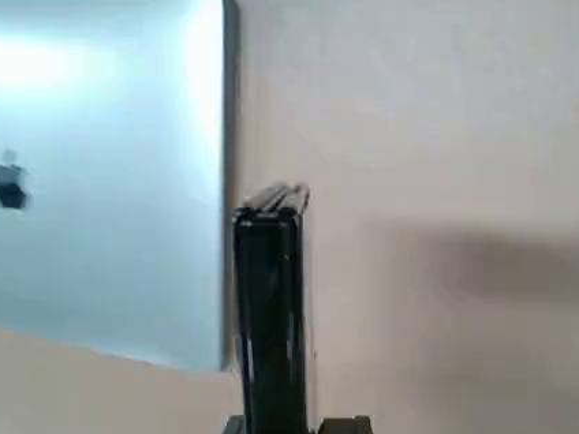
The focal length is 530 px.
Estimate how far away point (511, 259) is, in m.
0.250
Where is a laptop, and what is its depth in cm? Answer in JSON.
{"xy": [62, 115], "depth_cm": 30.1}
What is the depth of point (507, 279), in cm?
25.2
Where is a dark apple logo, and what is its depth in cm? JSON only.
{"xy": [7, 176], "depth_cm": 32.5}
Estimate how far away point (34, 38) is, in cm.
29.7
